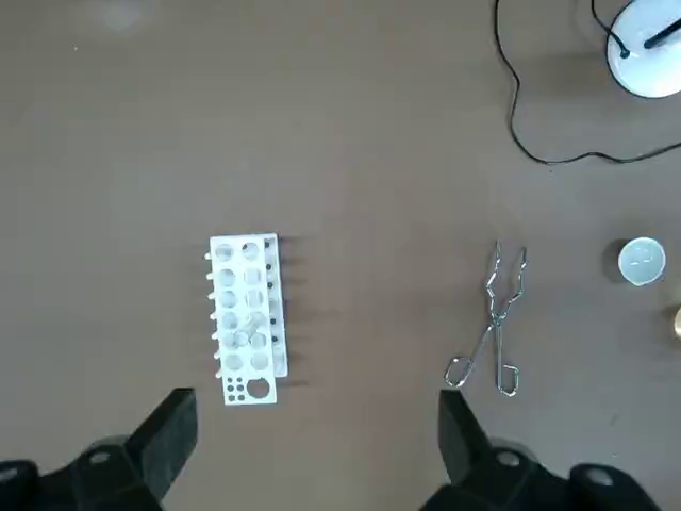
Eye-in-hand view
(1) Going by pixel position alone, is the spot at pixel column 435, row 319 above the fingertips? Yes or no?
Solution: Yes.
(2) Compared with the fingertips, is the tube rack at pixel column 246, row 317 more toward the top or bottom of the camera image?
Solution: The tube rack at pixel column 246, row 317 is closer to the top edge than the fingertips.
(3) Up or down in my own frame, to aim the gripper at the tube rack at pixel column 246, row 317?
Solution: Go down.
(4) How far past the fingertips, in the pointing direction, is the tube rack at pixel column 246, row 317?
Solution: The tube rack at pixel column 246, row 317: 0.369 m.
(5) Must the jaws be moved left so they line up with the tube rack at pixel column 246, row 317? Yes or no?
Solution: Yes.
